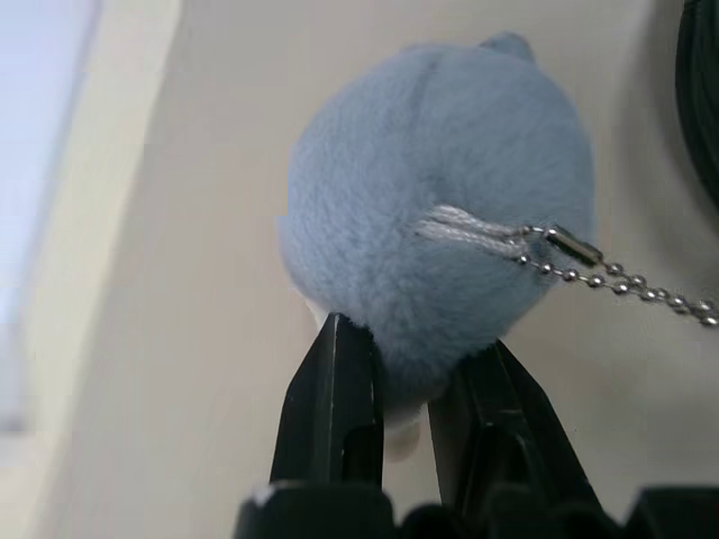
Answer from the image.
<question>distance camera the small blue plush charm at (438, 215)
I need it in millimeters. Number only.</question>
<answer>70</answer>
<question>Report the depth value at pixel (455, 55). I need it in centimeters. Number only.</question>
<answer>7.9</answer>
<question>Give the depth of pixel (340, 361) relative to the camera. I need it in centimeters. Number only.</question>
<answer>6.6</answer>
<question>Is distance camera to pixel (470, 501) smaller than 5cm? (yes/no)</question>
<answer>no</answer>
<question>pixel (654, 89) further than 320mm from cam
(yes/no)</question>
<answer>no</answer>
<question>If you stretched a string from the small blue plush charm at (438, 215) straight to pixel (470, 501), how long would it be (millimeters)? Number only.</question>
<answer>45</answer>
